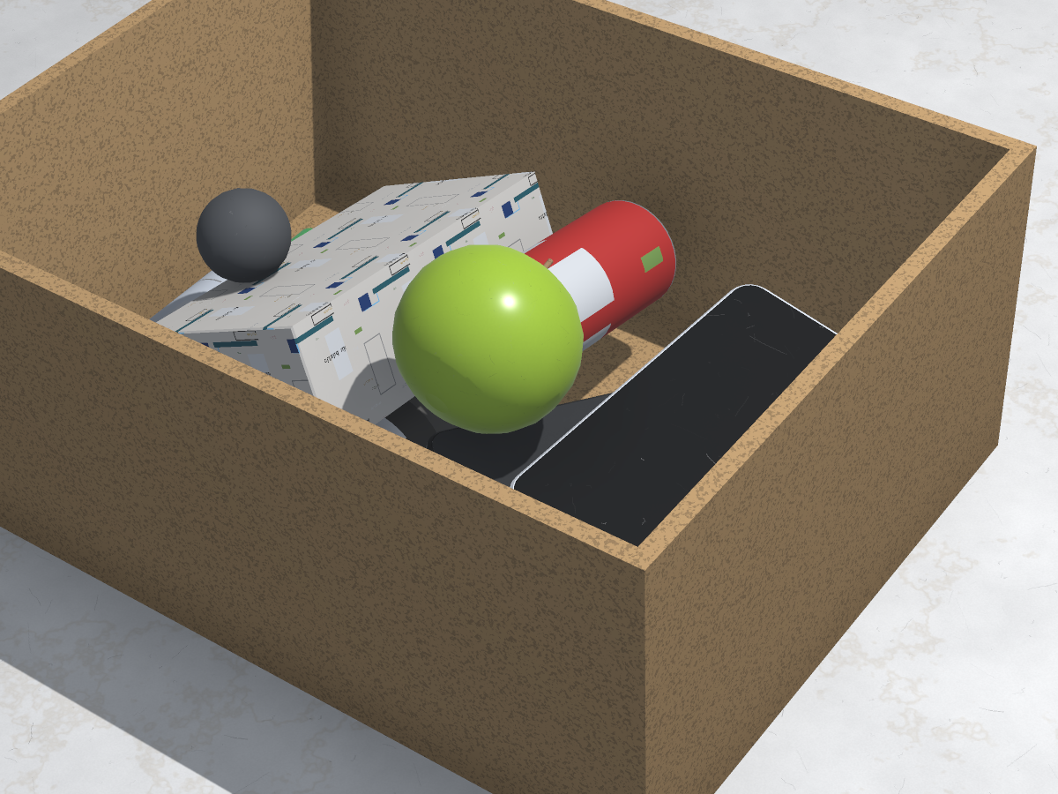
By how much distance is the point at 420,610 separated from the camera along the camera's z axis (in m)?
0.892

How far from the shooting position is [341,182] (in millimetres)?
1253

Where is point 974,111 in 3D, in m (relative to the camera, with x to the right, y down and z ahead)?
(0.249, -0.159, 1.291)

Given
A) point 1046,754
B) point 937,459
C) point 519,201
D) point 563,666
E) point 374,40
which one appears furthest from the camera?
point 374,40

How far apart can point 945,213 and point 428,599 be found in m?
0.300

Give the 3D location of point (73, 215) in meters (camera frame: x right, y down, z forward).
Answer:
(-0.214, -0.085, 1.084)

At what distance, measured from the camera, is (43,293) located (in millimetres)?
926

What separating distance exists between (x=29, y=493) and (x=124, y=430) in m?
0.104

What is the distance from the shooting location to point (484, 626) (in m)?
0.872

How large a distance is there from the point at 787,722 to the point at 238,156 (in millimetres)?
420

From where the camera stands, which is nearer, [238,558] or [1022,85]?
[238,558]

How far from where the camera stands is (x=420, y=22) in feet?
3.754

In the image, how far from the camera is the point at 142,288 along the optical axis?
3.764 ft

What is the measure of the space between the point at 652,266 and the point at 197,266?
0.813ft

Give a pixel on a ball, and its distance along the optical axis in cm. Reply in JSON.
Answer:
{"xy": [243, 235], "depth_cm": 102.4}

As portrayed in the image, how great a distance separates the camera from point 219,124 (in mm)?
1151

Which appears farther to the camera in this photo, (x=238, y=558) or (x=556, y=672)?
(x=238, y=558)

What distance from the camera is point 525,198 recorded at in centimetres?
108.7
